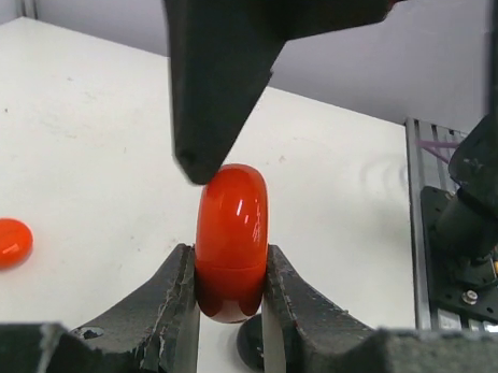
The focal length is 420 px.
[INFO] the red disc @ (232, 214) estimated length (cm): 4.6
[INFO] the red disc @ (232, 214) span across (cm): 2.0
